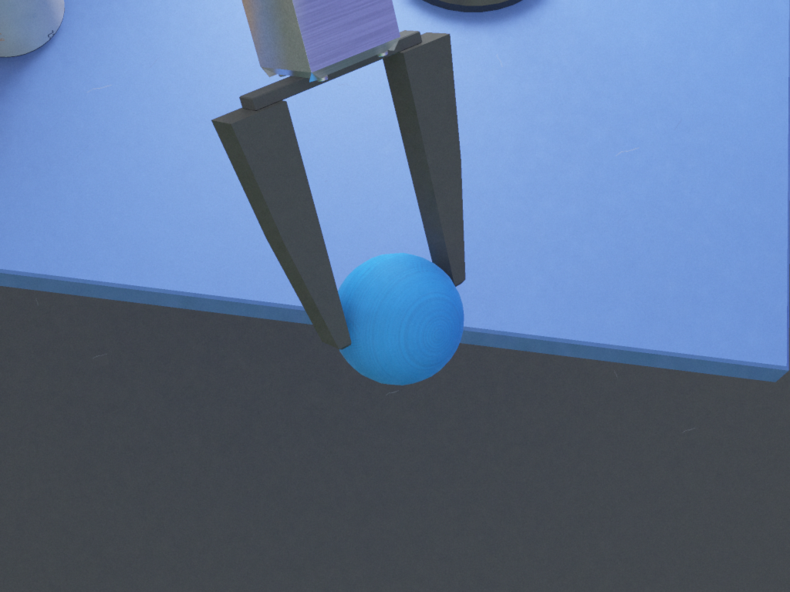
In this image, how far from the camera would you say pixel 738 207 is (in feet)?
2.519

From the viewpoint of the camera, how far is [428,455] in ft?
4.528

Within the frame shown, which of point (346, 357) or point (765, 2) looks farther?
point (765, 2)

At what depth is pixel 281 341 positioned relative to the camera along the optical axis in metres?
1.427

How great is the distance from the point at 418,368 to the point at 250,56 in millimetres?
332

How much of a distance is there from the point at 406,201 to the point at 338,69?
259mm

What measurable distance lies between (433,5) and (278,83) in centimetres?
32.9

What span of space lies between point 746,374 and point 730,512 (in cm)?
66.9

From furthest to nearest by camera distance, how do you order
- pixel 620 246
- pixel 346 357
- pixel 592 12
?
1. pixel 592 12
2. pixel 620 246
3. pixel 346 357

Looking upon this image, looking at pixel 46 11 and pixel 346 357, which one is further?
pixel 46 11

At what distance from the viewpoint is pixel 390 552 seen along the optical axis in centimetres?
134.0

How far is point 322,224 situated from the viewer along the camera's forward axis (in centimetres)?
75.9

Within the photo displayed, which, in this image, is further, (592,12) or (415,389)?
(415,389)

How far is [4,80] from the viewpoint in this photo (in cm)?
79.3

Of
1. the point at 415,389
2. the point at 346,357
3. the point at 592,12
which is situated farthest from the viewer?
the point at 415,389

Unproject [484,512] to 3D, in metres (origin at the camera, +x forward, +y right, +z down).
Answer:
(1.358, 0.105, 0.253)

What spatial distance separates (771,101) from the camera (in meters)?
0.797

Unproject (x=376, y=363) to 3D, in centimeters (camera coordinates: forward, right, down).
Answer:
(56.1, -0.9, 3.3)

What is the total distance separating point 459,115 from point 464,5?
0.081 meters

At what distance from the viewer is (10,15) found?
29.70 inches

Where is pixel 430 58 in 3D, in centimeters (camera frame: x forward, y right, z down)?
(55.1, 1.7, -11.3)

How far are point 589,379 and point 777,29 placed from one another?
0.667 metres

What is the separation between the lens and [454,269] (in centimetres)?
59.0
